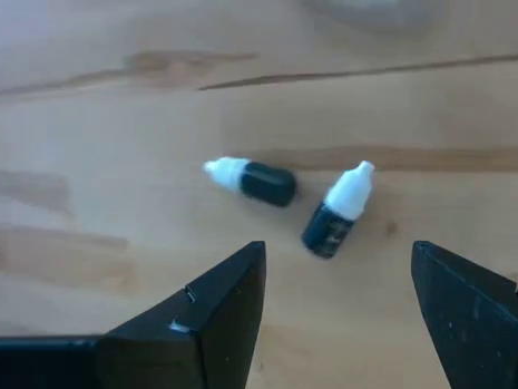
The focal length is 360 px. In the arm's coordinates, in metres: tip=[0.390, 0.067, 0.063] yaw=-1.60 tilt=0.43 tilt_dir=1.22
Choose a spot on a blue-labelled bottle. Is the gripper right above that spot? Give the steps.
Blue-labelled bottle: at (338, 213)
Going straight down, the gripper lands at: (394, 209)
Gap right in the image ≈ -0.021 m
Gap up in the image ≈ 0.000 m
Image right, in the arm's axes = (cos(yaw), sin(yaw)) = (cos(-1.60), sin(-1.60)) = (-0.029, -1.000)
Image up, in the arm's axes = (-sin(yaw), cos(yaw)) = (1.000, -0.029)
Move = gap right × image right + gap up × image up = -0.021 × (-0.029, -1.000) + 0.000 × (1.000, -0.029) = (0.001, 0.021) m
Target = tip + move = (0.390, 0.067) + (0.001, 0.021) = (0.391, 0.088) m
Length of the move = √(0.001² + 0.021²) = 0.021 m
Lined up (within 0.02 m)? 0.021 ≥ 0.02, so no
